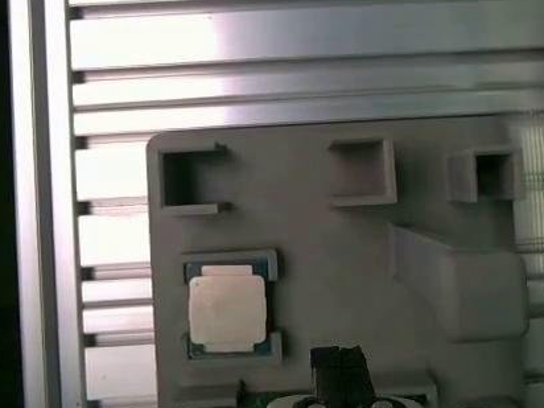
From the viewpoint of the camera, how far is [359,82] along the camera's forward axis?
1.034 ft

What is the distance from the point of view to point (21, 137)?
324 mm

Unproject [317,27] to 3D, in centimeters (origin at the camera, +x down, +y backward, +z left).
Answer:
(-10.9, -31.4, -2.8)

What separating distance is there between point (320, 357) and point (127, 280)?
0.199 meters

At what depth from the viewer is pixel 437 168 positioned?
31.0 cm

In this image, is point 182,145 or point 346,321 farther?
point 346,321

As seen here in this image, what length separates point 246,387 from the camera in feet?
1.046

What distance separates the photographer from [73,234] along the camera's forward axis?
326 millimetres

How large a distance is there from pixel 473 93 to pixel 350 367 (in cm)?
22.5

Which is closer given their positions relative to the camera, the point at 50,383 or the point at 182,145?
the point at 182,145

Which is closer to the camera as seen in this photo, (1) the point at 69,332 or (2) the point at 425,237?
(2) the point at 425,237

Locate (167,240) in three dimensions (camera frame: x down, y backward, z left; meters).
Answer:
(0.021, -0.318, 0.062)

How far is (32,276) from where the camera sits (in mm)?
328

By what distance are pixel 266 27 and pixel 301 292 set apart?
0.162 m

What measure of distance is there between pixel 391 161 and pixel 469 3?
12.4cm

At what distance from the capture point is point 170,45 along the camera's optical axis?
0.319m

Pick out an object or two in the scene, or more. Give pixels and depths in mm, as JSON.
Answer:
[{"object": "cpu", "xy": [227, 308], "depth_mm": 302}]

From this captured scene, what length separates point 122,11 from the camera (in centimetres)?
32.0
